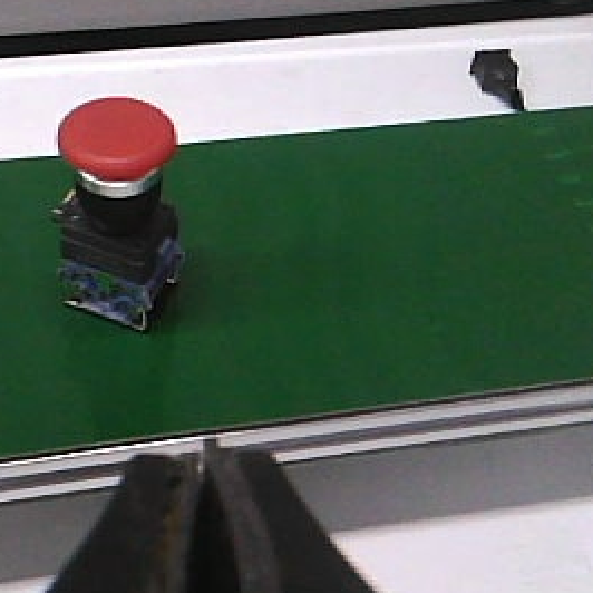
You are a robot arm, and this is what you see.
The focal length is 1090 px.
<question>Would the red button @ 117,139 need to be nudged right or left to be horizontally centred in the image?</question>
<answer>right</answer>
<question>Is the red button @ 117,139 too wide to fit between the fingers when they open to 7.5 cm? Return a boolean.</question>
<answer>false</answer>
